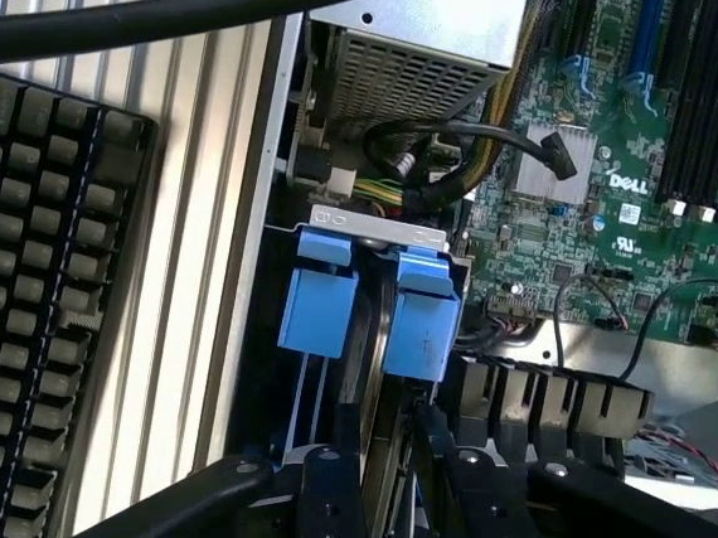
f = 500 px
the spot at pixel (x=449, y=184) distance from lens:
0.230 m
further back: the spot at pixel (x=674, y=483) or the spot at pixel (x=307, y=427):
The spot at pixel (x=674, y=483)
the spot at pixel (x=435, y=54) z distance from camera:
0.148 m
